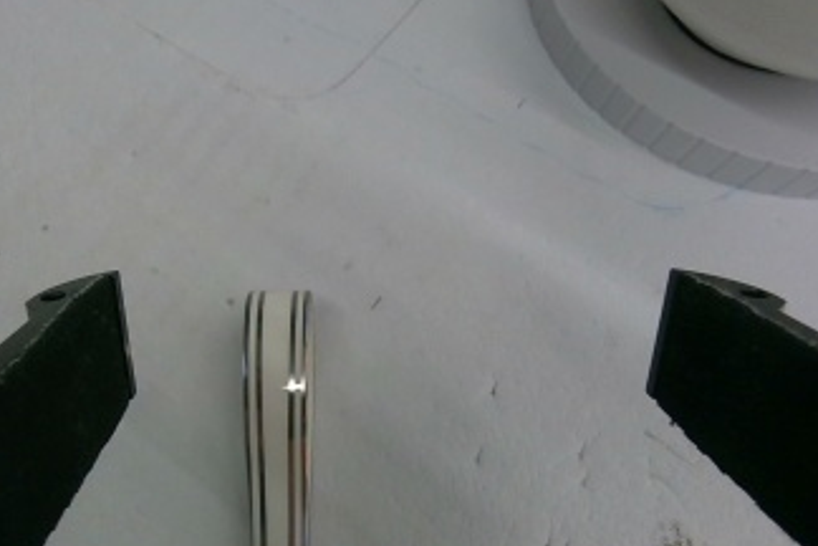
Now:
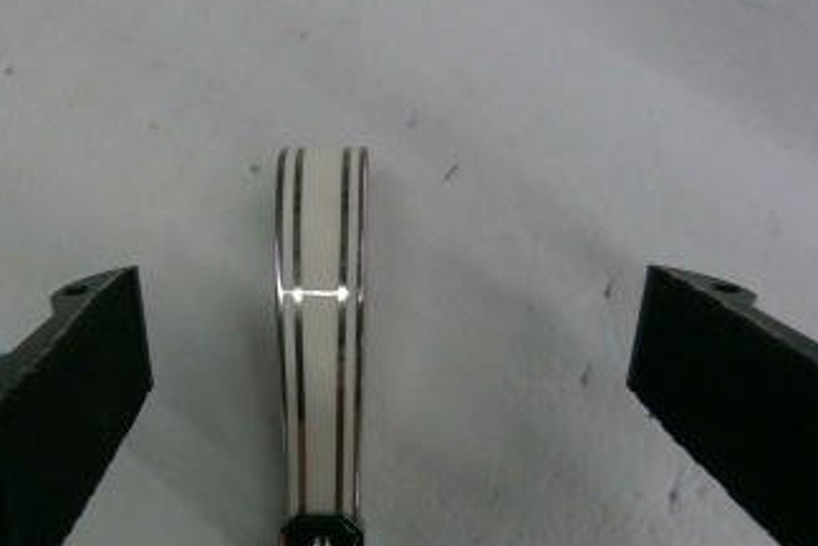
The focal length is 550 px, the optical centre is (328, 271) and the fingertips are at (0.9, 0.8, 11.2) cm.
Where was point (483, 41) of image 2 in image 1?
[399, 205]
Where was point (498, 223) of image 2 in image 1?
[412, 341]
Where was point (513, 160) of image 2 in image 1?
[422, 293]
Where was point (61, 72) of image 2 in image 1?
[85, 229]
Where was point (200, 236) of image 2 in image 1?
[187, 354]
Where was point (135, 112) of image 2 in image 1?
[140, 259]
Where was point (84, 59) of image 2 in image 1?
[103, 219]
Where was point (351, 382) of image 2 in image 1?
[299, 458]
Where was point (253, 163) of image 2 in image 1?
[229, 297]
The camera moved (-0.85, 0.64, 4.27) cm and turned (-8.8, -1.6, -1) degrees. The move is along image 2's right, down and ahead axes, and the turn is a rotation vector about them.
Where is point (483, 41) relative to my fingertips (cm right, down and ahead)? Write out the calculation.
Match in image 1: (399, 205)
Lens distortion: small
Without the rotation = (399, 205) rotated by (8.8, 1.6, 1) degrees = (419, 118)
Disparity in y = 118 - 41 = 77 px
Pixels from centre = 118 - 271 = -153 px
Depth = (focal length · move down - pixels from centre · move ahead) / disparity = (550 · 0.64 - (-153) · 4.27) / 77 = (352 - (-653.31)) / 77 = 1005.31 / 77 = 13.1 cm
Right of the camera = (x - centre x) · depth / focal length = (483 - 328) · 13.1 / 550 = 3.7 cm
Down from the camera = (y - centre y) · depth / focal length = (41 - 271) · 13.1 / 550 = -5.5 cm
From the fingertips = (right, down, depth) - fingertips = (3.7, -5.5, 13.1) - (0.9, 0.8, 11.2) = (2.8, -6.3, 1.9) cm
Would the fingertips close on that exact spot? no
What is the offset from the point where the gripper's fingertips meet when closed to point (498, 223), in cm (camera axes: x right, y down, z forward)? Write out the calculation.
Match in image 1: (412, 341)
Lens distortion: small
Without the rotation = (412, 341) rotated by (8.8, 1.6, 1) degrees = (427, 258)
Disparity in x = 427 - 498 = -71 px
Pixels from centre = 427 - 328 = 99 px
Depth = (focal length · move right - pixels from centre · move ahead) / disparity = (550 · (-0.85) - 99 · 4.27) / (-71) = (-467.5 - 422.73) / (-71) = -890.23 / (-71) = 12.5 cm
Right of the camera = (x - centre x) · depth / focal length = (498 - 328) · 12.5 / 550 = 3.9 cm
Down from the camera = (y - centre y) · depth / focal length = (223 - 271) · 12.5 / 550 = -1.1 cm
From the fingertips = (right, down, depth) - fingertips = (3.9, -1.1, 12.5) - (0.9, 0.8, 11.2) = (3.0, -1.9, 1.3) cm
Would the fingertips close on that exact spot? no
